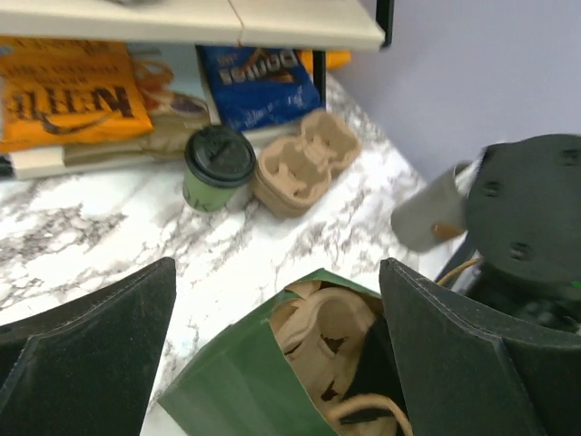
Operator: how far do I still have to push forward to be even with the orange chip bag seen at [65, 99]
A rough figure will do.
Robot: Still 30 cm.
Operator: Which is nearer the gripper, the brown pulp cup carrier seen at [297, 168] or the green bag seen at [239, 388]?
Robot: Pretty sure it's the green bag.
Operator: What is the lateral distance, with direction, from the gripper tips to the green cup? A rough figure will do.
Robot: Just about 8 cm left.
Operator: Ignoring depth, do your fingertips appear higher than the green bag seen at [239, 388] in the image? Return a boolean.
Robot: True.
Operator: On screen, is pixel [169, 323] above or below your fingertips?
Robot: In the photo, pixel [169, 323] is below the fingertips.
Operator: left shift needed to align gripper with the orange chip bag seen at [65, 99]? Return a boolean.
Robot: true
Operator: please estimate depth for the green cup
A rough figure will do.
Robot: Close to 43 cm.
